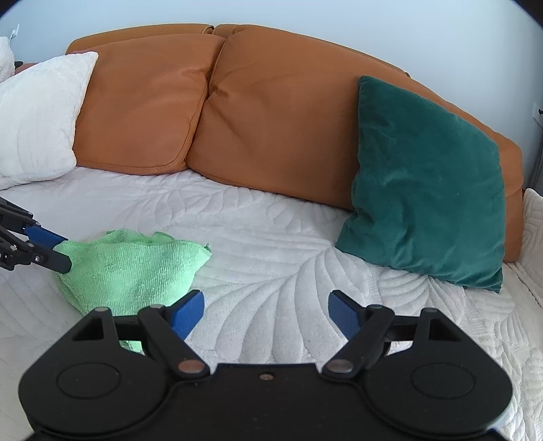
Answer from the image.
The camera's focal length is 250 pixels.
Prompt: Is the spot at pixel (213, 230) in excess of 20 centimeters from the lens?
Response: Yep.

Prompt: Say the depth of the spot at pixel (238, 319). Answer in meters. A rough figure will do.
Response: Approximately 0.23 meters.

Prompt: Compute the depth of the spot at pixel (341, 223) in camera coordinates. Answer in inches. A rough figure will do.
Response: Approximately 17 inches.

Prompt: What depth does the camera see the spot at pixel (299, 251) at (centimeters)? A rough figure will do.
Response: Approximately 33 centimeters.

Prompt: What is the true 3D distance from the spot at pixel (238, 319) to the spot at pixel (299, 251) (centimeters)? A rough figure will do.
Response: Approximately 13 centimeters.

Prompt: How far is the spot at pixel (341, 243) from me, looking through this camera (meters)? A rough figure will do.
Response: Approximately 0.35 meters.

